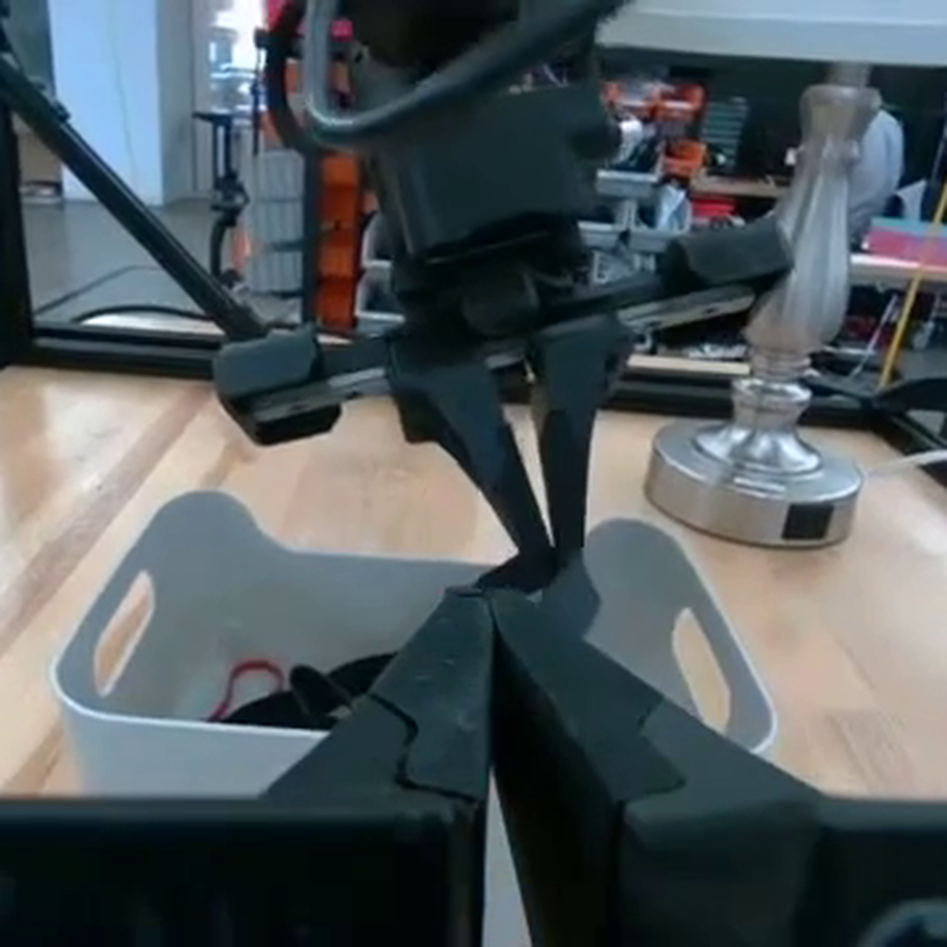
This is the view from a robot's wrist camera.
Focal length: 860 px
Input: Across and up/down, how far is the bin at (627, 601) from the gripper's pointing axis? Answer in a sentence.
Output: To center the bin at (627, 601) on the tool axis, the gripper moves 7 centimetres to the right and 10 centimetres down.
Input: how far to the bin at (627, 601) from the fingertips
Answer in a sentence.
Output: Measured at the fingertips, my distance to the bin at (627, 601) is 22 centimetres.
